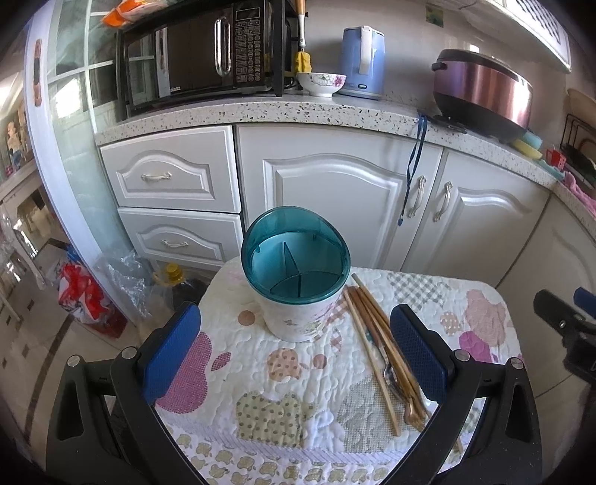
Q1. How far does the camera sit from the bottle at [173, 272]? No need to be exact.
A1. Roughly 61 centimeters from the viewpoint.

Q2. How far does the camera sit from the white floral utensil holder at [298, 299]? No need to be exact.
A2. Roughly 22 centimeters from the viewpoint.

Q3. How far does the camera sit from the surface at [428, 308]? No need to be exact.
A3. Roughly 34 centimeters from the viewpoint.

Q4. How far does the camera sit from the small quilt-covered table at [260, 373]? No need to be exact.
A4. Roughly 26 centimeters from the viewpoint.

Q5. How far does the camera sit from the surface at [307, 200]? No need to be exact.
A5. Roughly 52 centimeters from the viewpoint.

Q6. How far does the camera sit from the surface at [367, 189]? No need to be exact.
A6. Roughly 48 centimeters from the viewpoint.

